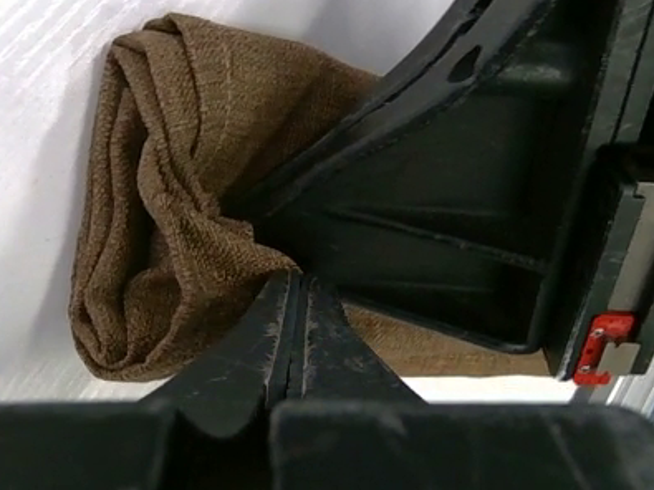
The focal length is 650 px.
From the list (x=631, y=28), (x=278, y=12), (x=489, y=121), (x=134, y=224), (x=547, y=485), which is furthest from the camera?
(x=278, y=12)

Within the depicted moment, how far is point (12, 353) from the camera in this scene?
14.9 centimetres

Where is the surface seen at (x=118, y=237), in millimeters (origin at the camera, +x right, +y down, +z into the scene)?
(-47, -2, 145)

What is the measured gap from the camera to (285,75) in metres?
0.158

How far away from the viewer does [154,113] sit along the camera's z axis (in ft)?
0.463

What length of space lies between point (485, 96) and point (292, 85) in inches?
2.15

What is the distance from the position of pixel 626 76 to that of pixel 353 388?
2.73 inches

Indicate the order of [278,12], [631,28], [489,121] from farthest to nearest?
1. [278,12]
2. [489,121]
3. [631,28]

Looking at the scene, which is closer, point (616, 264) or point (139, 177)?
point (616, 264)

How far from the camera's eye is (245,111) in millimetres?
152

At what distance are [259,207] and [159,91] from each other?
3.4 cm

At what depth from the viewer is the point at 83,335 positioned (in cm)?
14.7

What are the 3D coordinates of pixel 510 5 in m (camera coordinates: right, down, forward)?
(0.032, -0.042, 0.110)

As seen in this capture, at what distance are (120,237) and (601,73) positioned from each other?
0.340 feet

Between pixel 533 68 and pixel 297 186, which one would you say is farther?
pixel 297 186

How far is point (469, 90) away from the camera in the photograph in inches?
4.50

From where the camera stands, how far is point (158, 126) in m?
0.141

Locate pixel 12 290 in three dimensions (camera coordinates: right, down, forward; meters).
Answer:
(-0.070, 0.010, 0.145)

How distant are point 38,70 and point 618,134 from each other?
117 millimetres

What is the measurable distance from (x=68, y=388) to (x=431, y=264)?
93 millimetres

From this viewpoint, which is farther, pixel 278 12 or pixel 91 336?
pixel 278 12

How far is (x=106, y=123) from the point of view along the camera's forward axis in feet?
0.474

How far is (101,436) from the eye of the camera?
3.4cm
